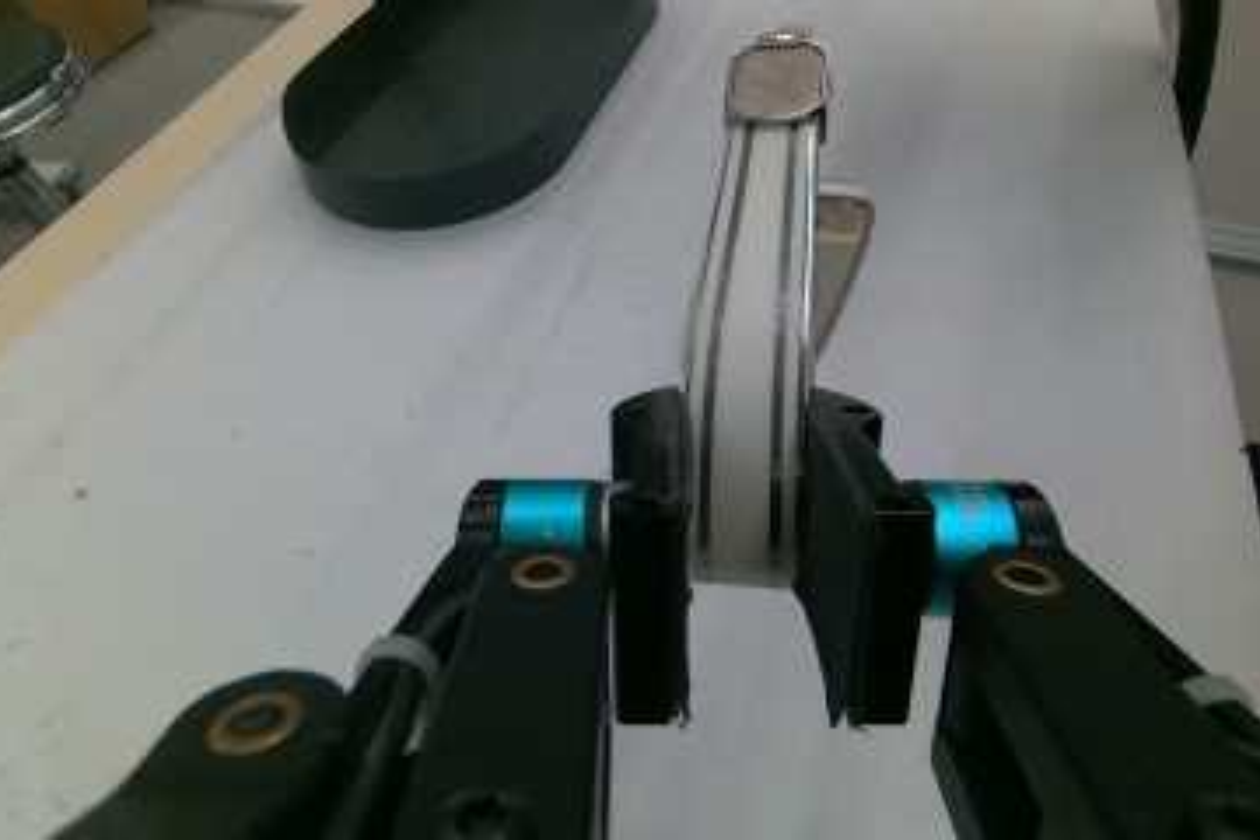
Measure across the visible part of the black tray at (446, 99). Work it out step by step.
Real size ~ 15.9 cm
Edges: (285, 113), (593, 113)
Apparent size = 593 - 285 = 308 px
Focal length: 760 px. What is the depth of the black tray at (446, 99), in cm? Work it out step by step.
Depth = focal length * real size / apparent size = 760 * 15.9 / 308 = 39.2 cm
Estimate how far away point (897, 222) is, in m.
0.35
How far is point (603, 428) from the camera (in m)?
0.29
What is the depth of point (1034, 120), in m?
0.39
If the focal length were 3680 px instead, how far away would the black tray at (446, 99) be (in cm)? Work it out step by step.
Depth = focal length * real size / apparent size = 3680 * 15.9 / 308 = 190.0 cm
